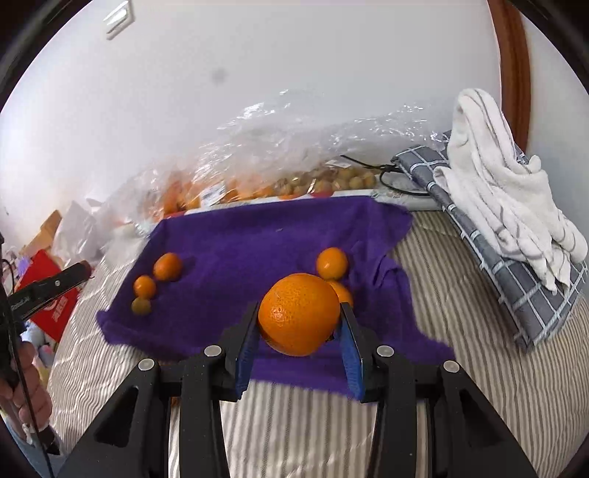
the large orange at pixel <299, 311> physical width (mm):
36
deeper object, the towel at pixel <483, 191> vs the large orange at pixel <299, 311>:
towel
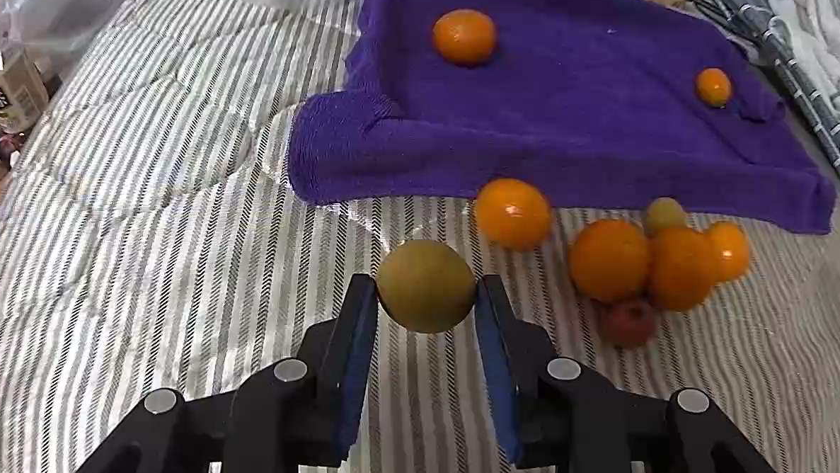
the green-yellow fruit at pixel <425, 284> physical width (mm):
25
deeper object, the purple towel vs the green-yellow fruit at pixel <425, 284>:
purple towel
